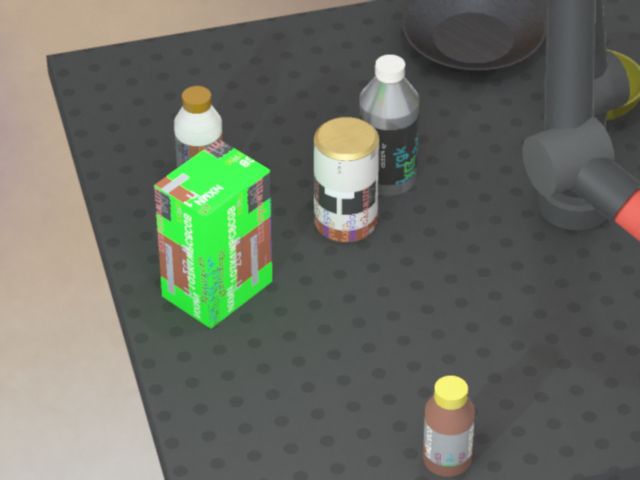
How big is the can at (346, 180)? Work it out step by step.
True span ≈ 13.2 cm
Opposite edges: (346, 117), (346, 241)
Span in pixels = 241 − 117 = 124 px
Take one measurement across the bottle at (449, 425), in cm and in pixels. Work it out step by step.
True span ≈ 4.5 cm
Opposite edges: (424, 424), (473, 427)
Span in pixels = √((473 − 424)² + (427 − 424)²) = 49 px
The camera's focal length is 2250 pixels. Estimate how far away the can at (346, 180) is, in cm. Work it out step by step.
Distance from the camera = focal length × true span ÷ span in pixels = 2250 × 13.2 ÷ 124 = 239.5 cm
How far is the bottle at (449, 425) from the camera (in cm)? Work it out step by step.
Distance from the camera = focal length × true span ÷ span in pixels = 2250 × 4.5 ÷ 49 = 206.6 cm
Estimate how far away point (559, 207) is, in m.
2.348
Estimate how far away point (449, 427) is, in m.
2.077
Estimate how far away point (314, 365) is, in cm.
222.8
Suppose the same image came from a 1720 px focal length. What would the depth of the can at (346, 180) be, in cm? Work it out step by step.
Distance from the camera = focal length × true span ÷ span in pixels = 1720 × 13.2 ÷ 124 = 183.1 cm
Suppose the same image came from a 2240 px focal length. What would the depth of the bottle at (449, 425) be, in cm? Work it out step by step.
Distance from the camera = focal length × true span ÷ span in pixels = 2240 × 4.5 ÷ 49 = 205.7 cm
